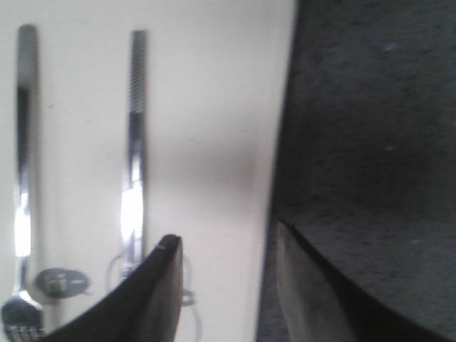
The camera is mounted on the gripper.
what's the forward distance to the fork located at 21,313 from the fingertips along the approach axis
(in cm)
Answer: 5.0 cm
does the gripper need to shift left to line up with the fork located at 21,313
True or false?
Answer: True
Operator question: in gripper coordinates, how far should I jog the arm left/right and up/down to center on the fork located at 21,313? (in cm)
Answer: Left 11.2 cm / down 7.1 cm
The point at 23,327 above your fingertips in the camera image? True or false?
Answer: False
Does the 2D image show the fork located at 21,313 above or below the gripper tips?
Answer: Below
